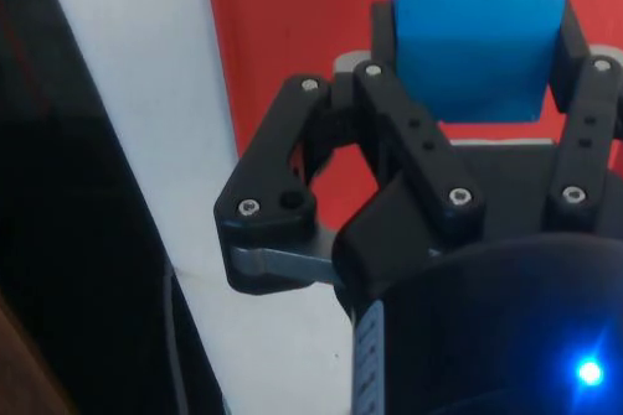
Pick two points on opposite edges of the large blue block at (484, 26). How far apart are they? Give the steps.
Real size ≈ 4.3 cm
Edge pixels: (395, 26), (560, 26)
Apparent size = 560 - 395 = 165 px
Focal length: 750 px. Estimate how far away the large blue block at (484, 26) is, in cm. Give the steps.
Depth = focal length · real size / apparent size = 750 · 4.3 / 165 = 19.5 cm
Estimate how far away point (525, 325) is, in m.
0.11
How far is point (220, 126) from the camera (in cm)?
50.5
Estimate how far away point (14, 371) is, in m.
0.81
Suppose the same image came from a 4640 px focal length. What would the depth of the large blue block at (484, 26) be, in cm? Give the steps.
Depth = focal length · real size / apparent size = 4640 · 4.3 / 165 = 120.9 cm
